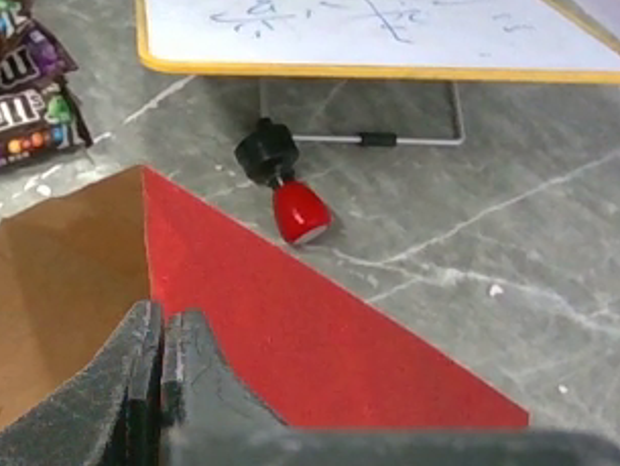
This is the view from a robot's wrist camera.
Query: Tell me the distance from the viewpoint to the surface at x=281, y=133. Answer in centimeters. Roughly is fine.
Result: 54 centimeters
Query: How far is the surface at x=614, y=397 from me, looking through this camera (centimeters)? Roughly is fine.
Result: 56 centimeters
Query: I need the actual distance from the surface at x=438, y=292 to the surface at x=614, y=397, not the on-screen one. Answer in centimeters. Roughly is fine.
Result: 13 centimeters
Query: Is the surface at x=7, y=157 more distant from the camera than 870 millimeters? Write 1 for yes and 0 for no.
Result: 0
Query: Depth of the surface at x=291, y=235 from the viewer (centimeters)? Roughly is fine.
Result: 53 centimeters
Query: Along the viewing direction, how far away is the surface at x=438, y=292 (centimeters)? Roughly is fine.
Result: 56 centimeters
